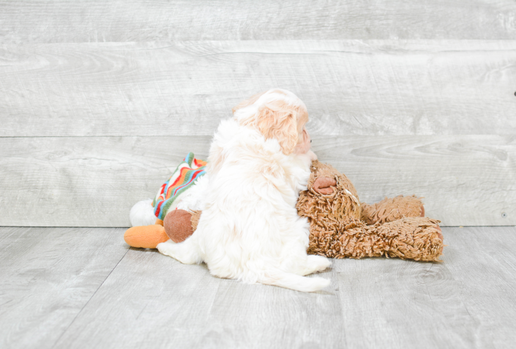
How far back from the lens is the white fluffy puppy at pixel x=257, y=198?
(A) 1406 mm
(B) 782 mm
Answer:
(B)
